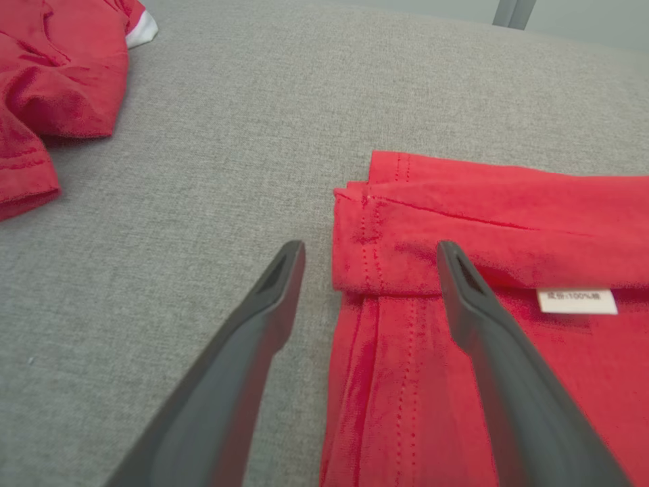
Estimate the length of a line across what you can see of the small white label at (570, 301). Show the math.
Real size ≈ 2.8 cm
Edges: (539, 301), (614, 301)
Apparent size = 614 - 539 = 75 px
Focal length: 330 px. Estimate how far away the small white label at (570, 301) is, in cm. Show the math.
Depth = focal length * real size / apparent size = 330 * 2.8 / 75 = 12.3 cm
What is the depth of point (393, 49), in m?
0.263
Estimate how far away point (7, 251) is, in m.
0.132
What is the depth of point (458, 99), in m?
0.219
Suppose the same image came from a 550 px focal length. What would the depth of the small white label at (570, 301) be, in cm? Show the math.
Depth = focal length * real size / apparent size = 550 * 2.8 / 75 = 20.5 cm
